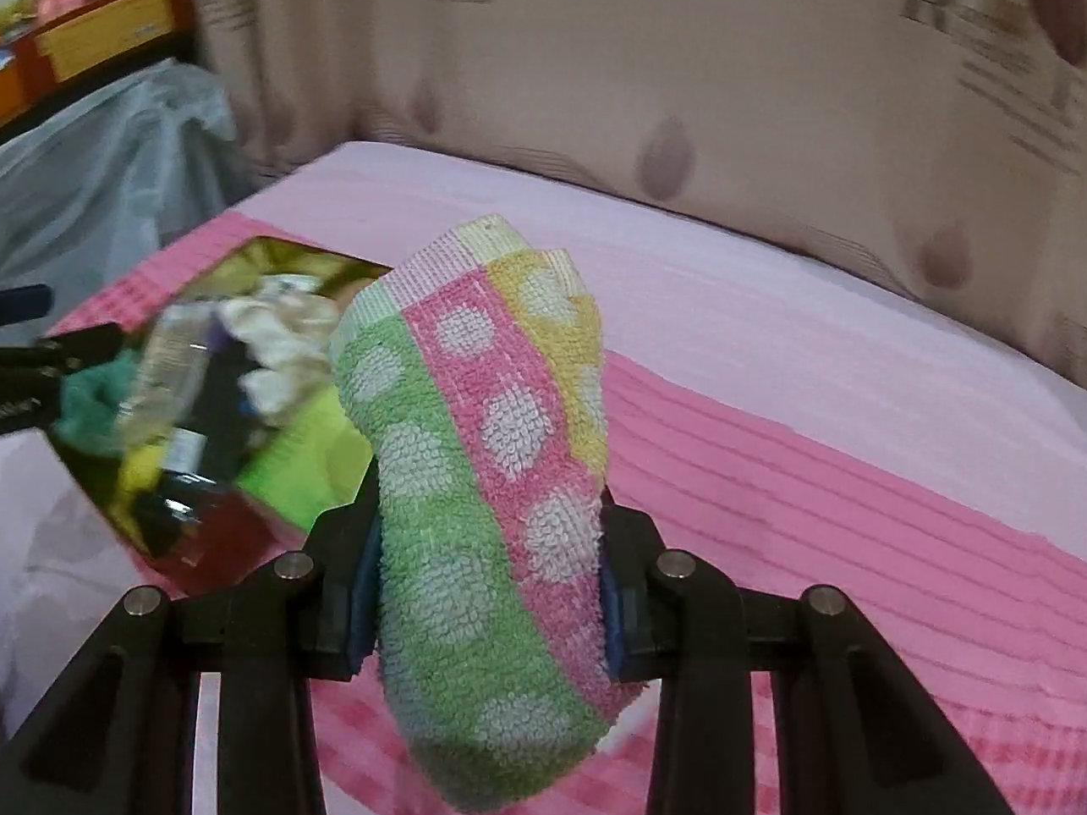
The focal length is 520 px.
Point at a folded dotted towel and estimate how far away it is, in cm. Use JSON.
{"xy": [488, 436], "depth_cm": 9.6}
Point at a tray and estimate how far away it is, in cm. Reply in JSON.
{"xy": [285, 254], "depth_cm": 39.2}
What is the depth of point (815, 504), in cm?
23.9
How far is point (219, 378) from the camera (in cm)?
26.7
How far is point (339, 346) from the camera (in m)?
0.124
